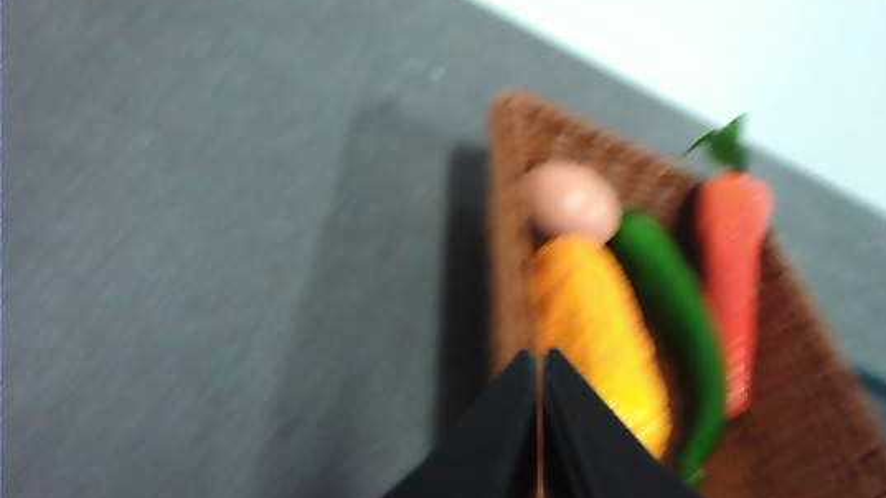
If I drag the yellow-orange corn seen at (598,335) straight away from the red-orange carrot seen at (735,272), which way does it move in the image, left or right?
Options: right | left
Answer: left
Which side of the yellow-orange corn seen at (598,335), left or right in the camera view, faces away from the red-orange carrot seen at (735,272)?
Options: left | right
Answer: left
If you counted objects on each side of the photo's vertical midline, which side's count, right or left, would include the green pepper seen at (675,307)?
Options: right | left
Answer: right
